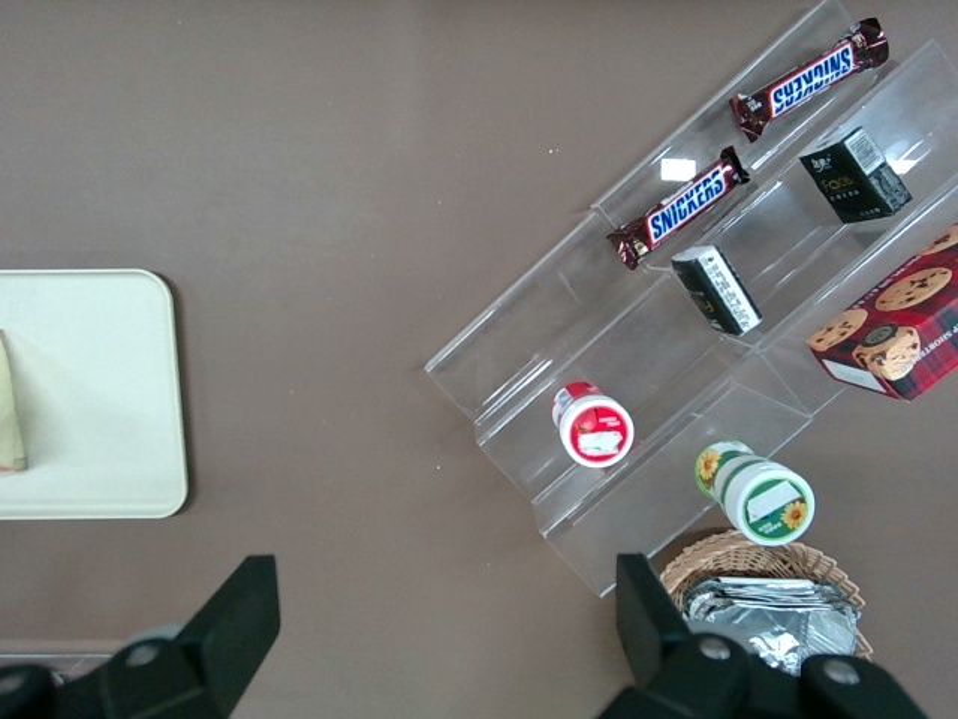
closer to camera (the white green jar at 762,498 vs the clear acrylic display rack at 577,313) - the white green jar
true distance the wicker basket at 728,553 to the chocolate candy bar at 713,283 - 13.1 inches
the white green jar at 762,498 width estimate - 1.9 inches
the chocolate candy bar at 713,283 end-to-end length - 3.0 inches
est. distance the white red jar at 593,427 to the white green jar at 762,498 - 4.5 inches
